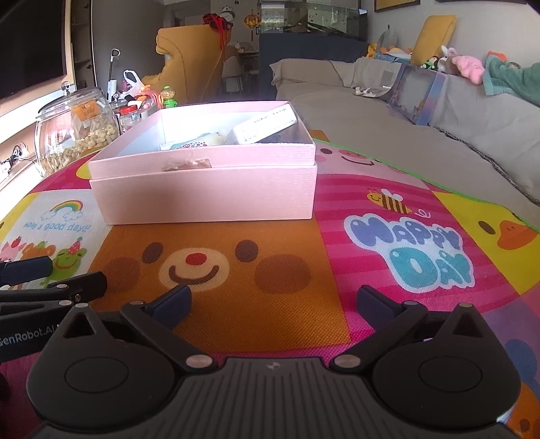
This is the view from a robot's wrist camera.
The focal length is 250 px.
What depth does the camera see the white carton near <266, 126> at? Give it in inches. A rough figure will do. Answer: The camera is 9 in from the white carton near <266, 126>.
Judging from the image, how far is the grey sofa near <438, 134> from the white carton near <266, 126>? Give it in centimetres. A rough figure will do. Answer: My estimate is 81 cm.
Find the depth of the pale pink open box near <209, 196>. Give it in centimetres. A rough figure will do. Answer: It's roughly 20 cm from the lens.
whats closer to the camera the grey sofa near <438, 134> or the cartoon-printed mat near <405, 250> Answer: It looks like the cartoon-printed mat is nearer.
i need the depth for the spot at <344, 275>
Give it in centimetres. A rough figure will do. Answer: It's about 17 cm away.
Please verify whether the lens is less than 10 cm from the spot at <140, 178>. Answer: No
